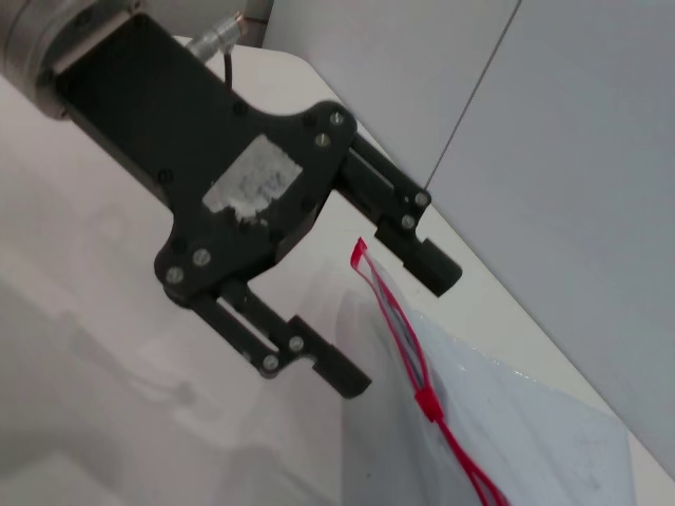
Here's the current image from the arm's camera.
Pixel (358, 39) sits 67.1 centimetres from the camera.
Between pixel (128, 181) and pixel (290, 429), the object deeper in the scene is pixel (128, 181).
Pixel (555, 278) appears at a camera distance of 48.9 centimetres.
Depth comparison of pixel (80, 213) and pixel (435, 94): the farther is pixel (435, 94).
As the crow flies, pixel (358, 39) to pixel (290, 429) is 46.2 centimetres.
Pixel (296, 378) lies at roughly 36.6 centimetres from the camera.
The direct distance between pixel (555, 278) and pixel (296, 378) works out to 23.1 centimetres.
